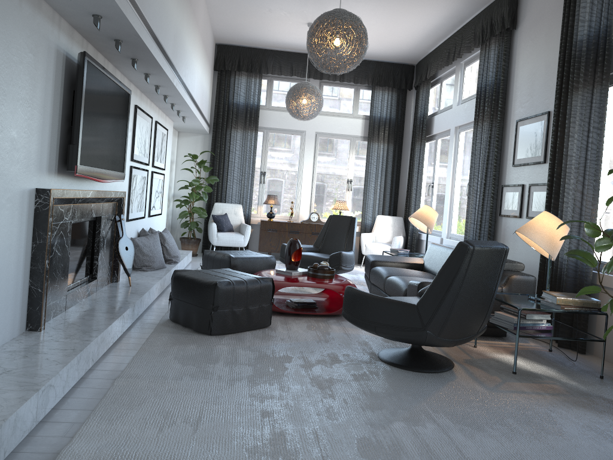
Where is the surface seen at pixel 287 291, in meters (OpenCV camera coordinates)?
(-0.20, 0.86, 5.52)

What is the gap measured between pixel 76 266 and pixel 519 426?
113 inches

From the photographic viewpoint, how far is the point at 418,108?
27.2ft

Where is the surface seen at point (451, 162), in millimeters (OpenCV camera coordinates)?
(1917, -619, 7033)

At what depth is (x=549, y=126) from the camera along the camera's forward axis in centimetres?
473

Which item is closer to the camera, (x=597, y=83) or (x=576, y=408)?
(x=576, y=408)

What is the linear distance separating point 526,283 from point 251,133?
5351mm

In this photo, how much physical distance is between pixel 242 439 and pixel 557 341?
3.03 m

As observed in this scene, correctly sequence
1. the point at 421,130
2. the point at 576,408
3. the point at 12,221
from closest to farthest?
the point at 12,221
the point at 576,408
the point at 421,130

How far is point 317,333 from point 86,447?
2.11 meters

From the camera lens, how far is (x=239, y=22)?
7221 mm

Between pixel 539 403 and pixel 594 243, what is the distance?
1.59m

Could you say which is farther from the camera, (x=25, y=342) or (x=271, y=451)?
(x=25, y=342)

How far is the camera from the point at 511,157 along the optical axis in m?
5.38

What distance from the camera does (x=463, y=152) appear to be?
6.79 m

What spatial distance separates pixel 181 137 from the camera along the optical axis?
331 inches

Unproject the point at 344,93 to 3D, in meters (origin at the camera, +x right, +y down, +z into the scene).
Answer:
(0.62, -1.88, 8.67)

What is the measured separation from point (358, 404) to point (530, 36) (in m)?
4.20

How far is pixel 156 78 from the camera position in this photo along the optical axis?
4448 millimetres

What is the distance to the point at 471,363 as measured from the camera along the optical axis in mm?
3420

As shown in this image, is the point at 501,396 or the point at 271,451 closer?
the point at 271,451

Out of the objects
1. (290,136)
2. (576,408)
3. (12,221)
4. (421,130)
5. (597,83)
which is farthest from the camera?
(290,136)

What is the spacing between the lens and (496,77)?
5.65 meters
